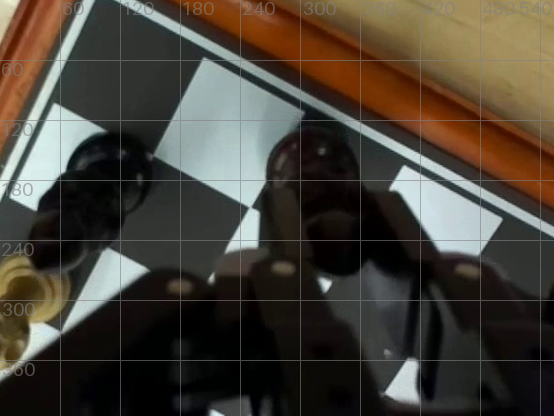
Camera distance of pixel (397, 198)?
165 mm from the camera.
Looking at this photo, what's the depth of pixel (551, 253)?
264 mm.
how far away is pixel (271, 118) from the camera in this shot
Roughly 245 mm from the viewpoint.
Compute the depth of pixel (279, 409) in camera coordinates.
Depth: 99 mm.
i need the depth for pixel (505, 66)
Looks like 263 mm.
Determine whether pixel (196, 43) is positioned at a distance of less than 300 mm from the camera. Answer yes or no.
yes
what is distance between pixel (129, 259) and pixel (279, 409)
About 168 mm.
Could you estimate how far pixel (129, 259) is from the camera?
257 mm, roughly.
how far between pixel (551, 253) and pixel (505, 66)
That's roughly 69 mm.
